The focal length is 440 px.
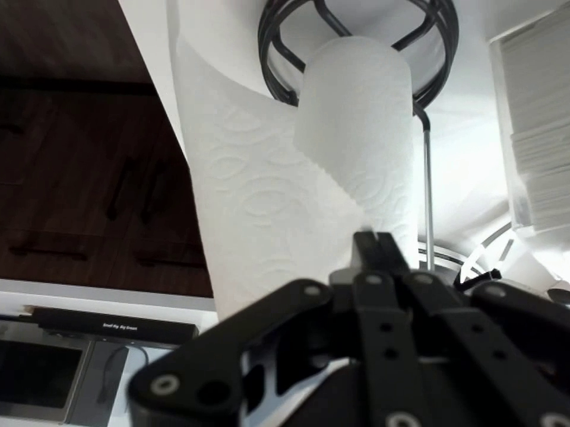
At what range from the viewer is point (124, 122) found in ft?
5.296

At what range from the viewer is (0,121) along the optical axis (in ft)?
5.353

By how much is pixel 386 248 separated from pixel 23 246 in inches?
57.53

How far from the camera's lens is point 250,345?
0.317 ft

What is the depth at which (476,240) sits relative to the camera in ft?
2.118

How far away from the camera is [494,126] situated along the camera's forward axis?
437 mm

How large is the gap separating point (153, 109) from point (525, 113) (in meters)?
1.526

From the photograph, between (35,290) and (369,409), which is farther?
(35,290)

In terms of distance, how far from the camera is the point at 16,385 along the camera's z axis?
143.2 cm

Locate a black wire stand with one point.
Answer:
(447, 42)

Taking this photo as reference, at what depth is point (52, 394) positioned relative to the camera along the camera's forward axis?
1.421 m

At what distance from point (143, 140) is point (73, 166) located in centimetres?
24.9

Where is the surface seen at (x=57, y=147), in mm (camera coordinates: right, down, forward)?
(-802, -232, 1558)

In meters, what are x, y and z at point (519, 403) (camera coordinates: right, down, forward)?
(0.039, 0.032, 0.072)

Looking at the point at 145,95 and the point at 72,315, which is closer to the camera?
the point at 72,315

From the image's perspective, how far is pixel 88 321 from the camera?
136.0cm

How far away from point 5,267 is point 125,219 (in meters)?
0.366

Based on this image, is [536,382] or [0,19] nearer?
[536,382]
